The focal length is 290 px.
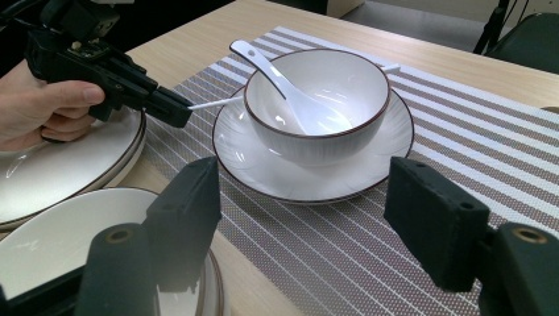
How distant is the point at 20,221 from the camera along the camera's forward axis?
0.696 feet

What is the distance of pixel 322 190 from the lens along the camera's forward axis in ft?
0.780

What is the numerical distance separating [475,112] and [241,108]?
0.242 metres

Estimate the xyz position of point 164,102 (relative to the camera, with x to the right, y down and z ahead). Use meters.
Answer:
(-0.111, -0.053, 0.277)

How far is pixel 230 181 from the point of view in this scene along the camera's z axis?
0.878ft

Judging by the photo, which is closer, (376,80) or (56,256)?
(56,256)

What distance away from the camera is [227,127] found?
0.923 feet

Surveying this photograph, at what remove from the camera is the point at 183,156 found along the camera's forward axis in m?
0.296

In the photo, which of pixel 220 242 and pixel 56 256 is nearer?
pixel 56 256

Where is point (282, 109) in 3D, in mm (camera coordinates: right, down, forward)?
(3, -42, 256)

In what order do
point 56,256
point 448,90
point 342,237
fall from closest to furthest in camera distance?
point 56,256 < point 342,237 < point 448,90

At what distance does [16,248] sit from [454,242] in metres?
0.189

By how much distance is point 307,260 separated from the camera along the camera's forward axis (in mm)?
210

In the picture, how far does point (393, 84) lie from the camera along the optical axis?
339mm

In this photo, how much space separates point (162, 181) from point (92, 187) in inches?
2.38

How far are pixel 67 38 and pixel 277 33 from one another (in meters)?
0.295

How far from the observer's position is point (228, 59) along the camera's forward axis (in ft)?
1.376

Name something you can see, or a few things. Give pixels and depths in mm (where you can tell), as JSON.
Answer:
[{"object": "stick", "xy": [214, 103]}, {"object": "bowl", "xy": [360, 94], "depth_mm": 249}]
